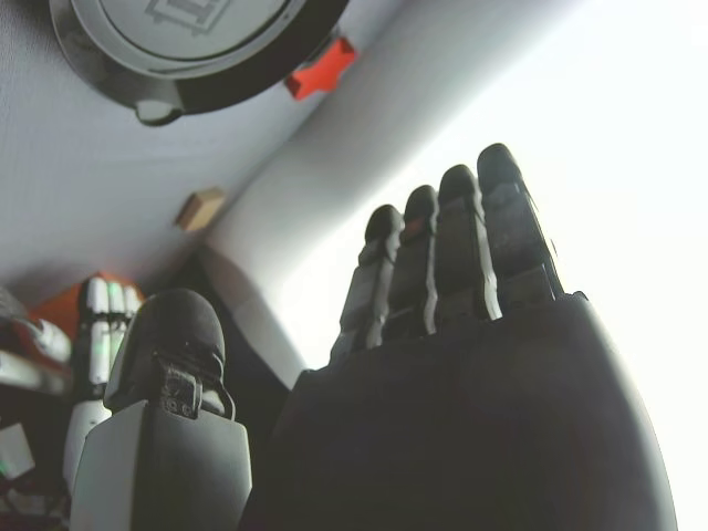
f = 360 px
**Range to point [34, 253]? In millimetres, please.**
I'd estimate 303 mm.

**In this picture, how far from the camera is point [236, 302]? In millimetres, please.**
614 mm, roughly.

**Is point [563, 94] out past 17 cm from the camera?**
yes

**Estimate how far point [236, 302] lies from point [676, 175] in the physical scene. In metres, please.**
About 0.604 m apart.

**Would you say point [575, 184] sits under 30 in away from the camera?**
yes

